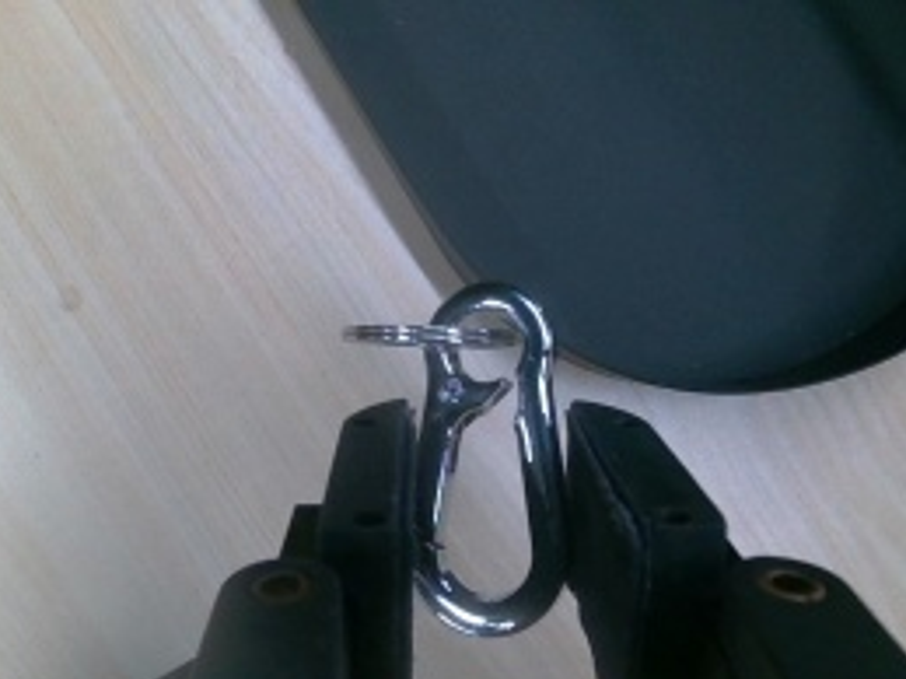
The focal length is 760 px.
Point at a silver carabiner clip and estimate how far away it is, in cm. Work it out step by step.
Pixel: (463, 397)
Endpoints: (477, 285), (496, 634)
Apparent size = sqrt((496 - 477)^2 + (634 - 285)^2) = 350 px
Actual size ≈ 4.9 cm
Depth = focal length * actual size / apparent size = 760 * 4.9 / 350 = 10.6 cm
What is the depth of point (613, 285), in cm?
19.3
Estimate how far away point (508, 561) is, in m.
0.20
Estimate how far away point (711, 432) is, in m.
0.20
